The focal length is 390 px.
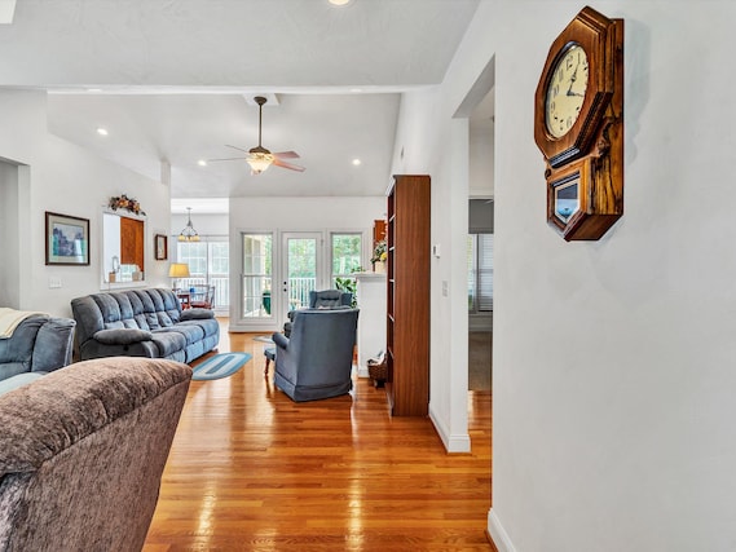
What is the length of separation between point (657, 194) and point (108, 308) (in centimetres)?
524

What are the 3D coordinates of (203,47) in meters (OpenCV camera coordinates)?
(-1.04, -1.45, 2.50)

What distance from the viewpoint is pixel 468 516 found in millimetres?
2042

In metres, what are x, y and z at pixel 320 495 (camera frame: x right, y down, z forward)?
(-0.27, 1.23, 2.21)

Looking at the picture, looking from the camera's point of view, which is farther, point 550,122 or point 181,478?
point 181,478

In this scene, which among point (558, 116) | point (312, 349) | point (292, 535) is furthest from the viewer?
point (312, 349)

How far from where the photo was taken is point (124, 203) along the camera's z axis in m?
5.34

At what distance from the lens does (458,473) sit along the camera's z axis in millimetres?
2458

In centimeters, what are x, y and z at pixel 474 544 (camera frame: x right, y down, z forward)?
(49, 125, 184)

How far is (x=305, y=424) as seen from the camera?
3202 millimetres

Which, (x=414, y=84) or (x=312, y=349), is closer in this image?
(x=414, y=84)

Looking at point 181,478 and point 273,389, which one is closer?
point 181,478

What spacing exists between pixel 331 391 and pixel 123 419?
309 centimetres

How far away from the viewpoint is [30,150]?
12.7ft

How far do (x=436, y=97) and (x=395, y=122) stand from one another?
9.38 ft

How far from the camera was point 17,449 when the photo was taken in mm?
640

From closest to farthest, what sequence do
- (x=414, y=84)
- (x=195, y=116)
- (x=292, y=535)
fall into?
(x=292, y=535) → (x=414, y=84) → (x=195, y=116)

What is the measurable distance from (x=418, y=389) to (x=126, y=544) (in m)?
2.56

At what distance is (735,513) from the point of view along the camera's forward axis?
67 cm

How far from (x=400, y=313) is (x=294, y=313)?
105 centimetres

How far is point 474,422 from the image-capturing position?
10.7 ft

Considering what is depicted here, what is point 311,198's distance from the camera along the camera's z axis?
7.99 metres

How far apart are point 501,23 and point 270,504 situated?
2.65 m
